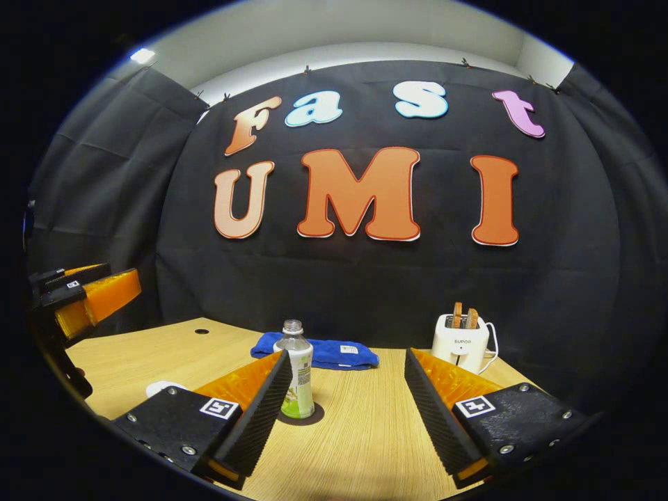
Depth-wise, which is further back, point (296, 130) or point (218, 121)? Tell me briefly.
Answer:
Point (218, 121) sits farther back.
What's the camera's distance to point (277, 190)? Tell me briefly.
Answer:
Roughly 81.3 centimetres.
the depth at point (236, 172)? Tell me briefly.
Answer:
The depth is 91.8 centimetres.
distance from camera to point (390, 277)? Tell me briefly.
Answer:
About 65.3 centimetres from the camera.
